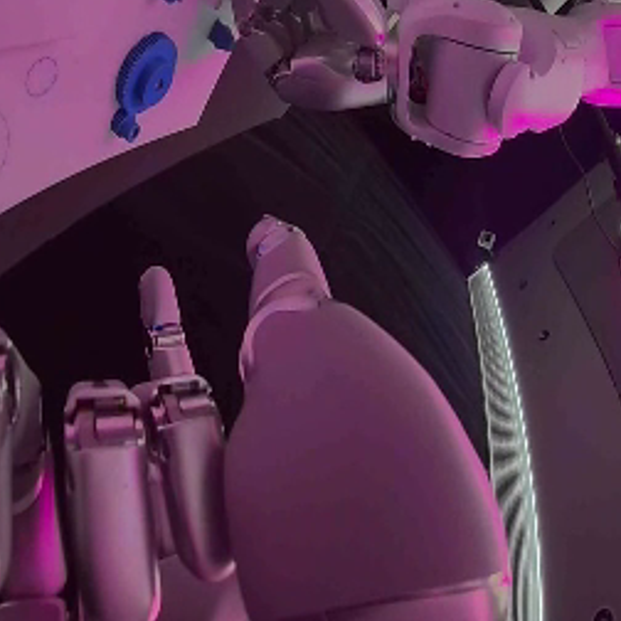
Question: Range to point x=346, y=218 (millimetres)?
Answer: That's 1646 millimetres.

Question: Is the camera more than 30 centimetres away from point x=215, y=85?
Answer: yes

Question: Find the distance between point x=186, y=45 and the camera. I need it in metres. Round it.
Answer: It's roughly 0.26 metres from the lens.

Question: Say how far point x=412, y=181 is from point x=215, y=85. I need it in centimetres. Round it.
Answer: I'd say 229 centimetres.

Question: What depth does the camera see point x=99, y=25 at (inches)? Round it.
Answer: Roughly 6 inches.

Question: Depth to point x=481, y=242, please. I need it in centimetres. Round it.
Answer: 250 centimetres.

